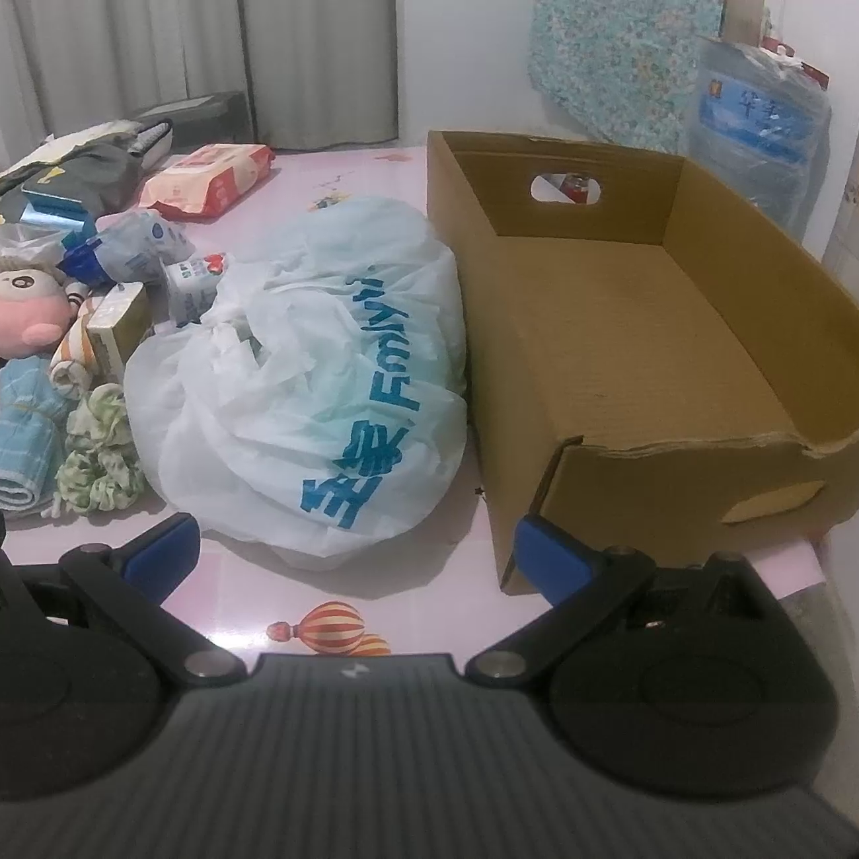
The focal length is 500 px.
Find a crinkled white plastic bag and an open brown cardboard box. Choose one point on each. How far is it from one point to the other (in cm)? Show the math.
Crinkled white plastic bag: pixel (308, 396), depth ≈ 20.3 cm
Open brown cardboard box: pixel (645, 317), depth ≈ 36.5 cm
Difference across the image ≈ 27.4 cm
Depth difference = 36.5 − 20.3 = 16.2 cm
Distance = √(difference across the image² + depth difference²) = √(27.4² + 16.2²) = 31.8 cm
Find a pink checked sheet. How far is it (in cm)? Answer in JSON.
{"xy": [348, 582], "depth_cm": 23.2}
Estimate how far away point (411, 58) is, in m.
1.726
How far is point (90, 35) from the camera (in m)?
1.690
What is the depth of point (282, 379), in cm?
20.7
